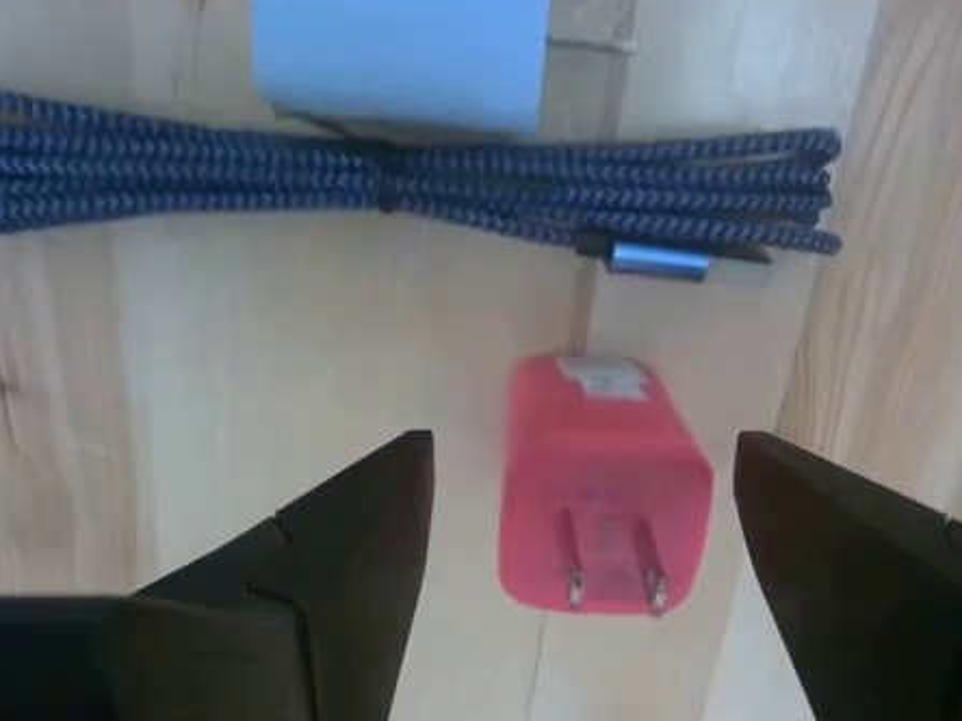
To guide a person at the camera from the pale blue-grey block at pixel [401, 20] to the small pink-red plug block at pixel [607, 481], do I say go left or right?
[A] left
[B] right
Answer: B
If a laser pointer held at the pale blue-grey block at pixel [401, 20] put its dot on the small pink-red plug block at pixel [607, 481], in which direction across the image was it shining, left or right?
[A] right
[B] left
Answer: A
